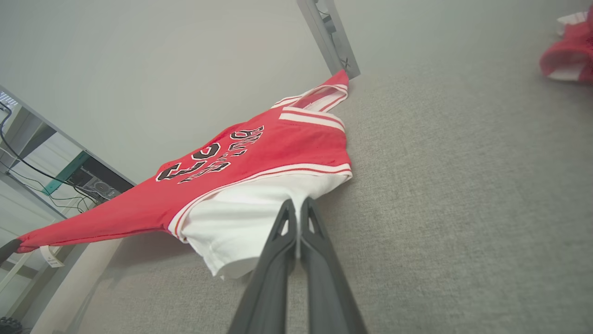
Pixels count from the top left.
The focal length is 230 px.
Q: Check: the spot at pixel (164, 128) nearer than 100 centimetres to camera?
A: Yes.
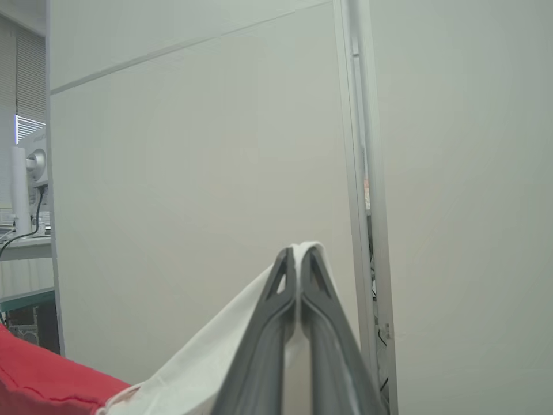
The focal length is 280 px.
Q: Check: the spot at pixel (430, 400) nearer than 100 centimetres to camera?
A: Yes.
